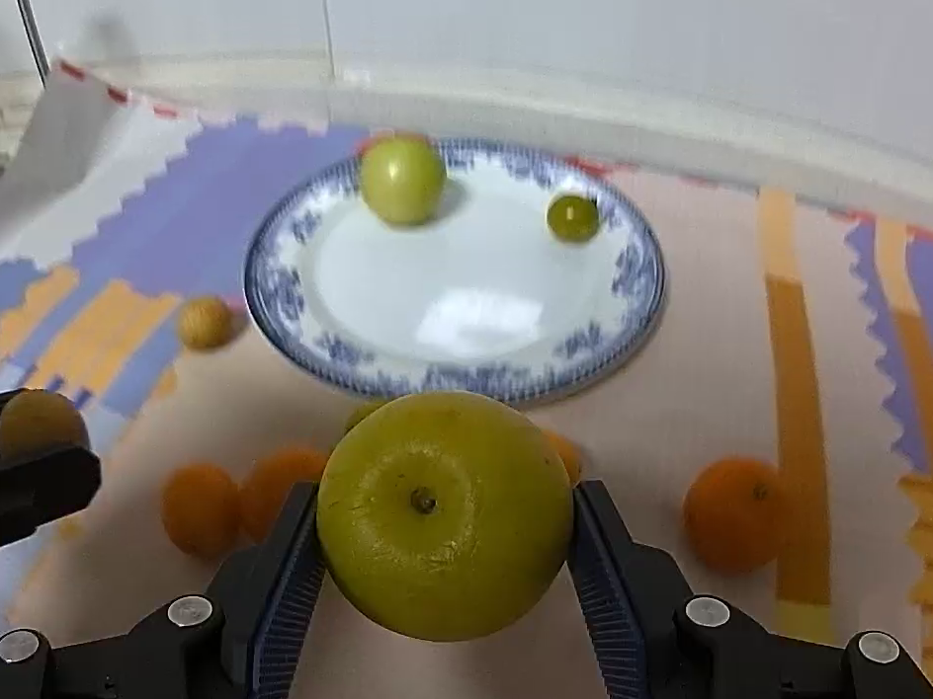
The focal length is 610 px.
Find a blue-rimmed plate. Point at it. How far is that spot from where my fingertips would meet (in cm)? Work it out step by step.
Where the fingertips would meet: at (453, 498), depth: about 12.9 cm
Blue-rimmed plate: at (474, 299), depth: about 30.3 cm
Forward = object depth - fingertip depth = 30.3 - 12.9 = 17.4 cm
Right of the fingertips: about 1.2 cm
Down from the fingertips: about -5.2 cm
Straight-line distance = sqrt(forward^2 + right^2 + down^2) = sqrt(17.4^2 + 1.2^2 + (-5.2)^2) = 18.2 cm
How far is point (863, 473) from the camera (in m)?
0.22
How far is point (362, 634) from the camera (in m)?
0.19
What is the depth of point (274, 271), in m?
0.31
